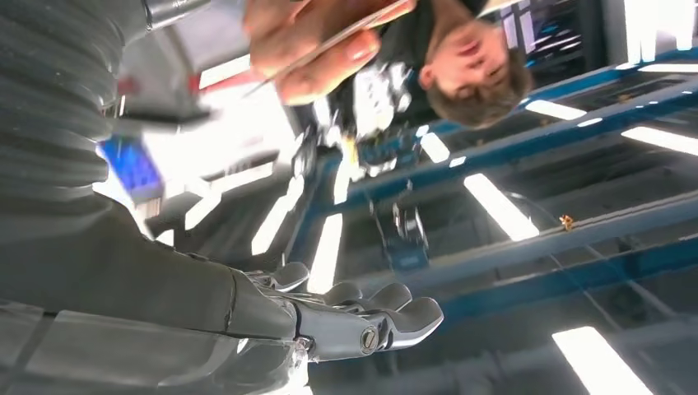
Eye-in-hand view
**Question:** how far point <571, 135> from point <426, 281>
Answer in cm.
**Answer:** 302.8 centimeters.

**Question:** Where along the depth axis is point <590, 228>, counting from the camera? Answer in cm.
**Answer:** 244.6 centimeters.

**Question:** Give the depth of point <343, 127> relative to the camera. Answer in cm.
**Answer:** 227.6 centimeters.

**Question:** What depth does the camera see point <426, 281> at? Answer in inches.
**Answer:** 106.1 inches.

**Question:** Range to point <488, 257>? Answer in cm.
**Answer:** 258.8 centimeters.

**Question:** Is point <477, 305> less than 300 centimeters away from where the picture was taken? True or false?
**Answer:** True.

